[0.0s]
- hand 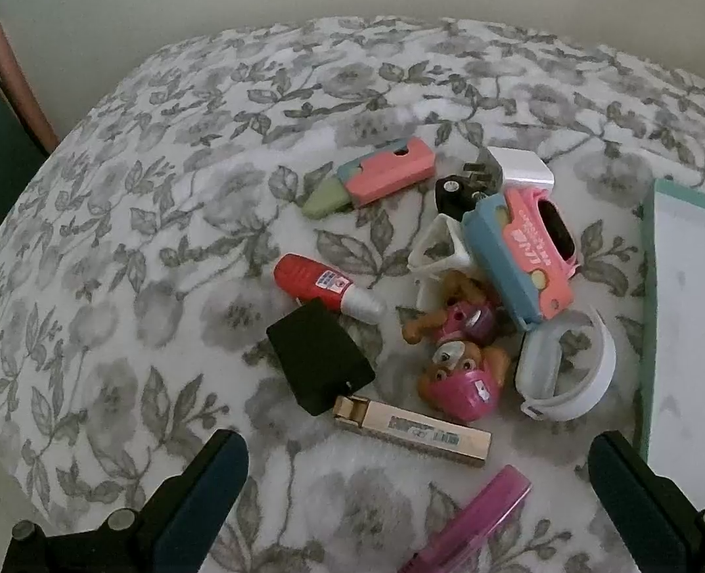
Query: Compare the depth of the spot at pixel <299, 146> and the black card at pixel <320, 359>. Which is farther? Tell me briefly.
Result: The spot at pixel <299, 146>, by depth.
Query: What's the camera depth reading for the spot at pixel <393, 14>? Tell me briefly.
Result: About 509 mm from the camera.
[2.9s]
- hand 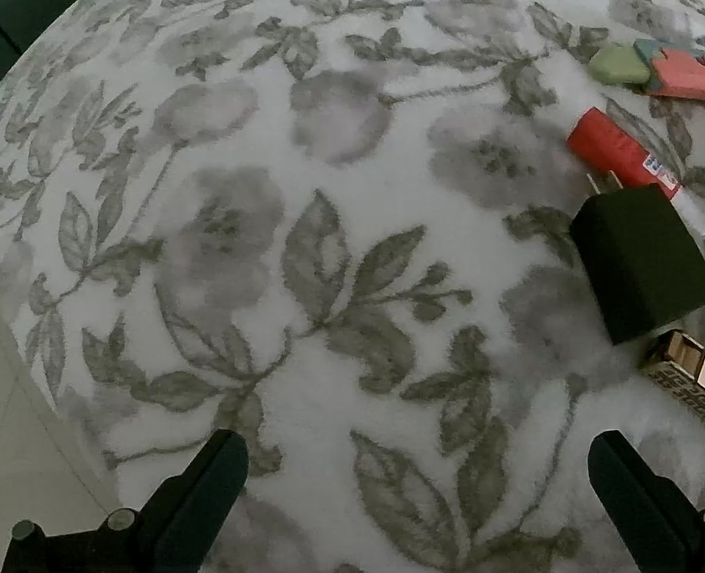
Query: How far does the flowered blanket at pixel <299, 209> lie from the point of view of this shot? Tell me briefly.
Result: The depth is 162 mm.
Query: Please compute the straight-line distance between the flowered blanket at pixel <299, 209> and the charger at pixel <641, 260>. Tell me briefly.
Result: Just about 130 mm.
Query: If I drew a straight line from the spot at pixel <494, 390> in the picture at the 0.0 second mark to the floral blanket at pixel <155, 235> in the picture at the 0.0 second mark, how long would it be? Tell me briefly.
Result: About 302 mm apart.
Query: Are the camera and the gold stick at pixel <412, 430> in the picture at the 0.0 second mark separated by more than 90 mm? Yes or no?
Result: yes
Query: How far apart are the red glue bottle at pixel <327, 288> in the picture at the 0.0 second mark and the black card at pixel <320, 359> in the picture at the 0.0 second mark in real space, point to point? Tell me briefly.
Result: ~49 mm
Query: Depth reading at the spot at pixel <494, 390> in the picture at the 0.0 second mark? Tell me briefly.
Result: Somewhere near 181 mm.
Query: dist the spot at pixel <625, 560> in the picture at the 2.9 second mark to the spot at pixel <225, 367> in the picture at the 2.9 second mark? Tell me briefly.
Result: ~172 mm
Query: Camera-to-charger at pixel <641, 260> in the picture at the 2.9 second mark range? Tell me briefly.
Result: 109 mm or so.
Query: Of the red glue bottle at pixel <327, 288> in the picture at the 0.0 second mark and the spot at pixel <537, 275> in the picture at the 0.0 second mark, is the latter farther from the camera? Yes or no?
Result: no
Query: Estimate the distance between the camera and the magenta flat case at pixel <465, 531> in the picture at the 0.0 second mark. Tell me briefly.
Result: It's about 163 mm away.
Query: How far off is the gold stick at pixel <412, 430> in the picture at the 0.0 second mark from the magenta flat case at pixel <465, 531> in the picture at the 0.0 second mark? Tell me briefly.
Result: Estimated: 58 mm.
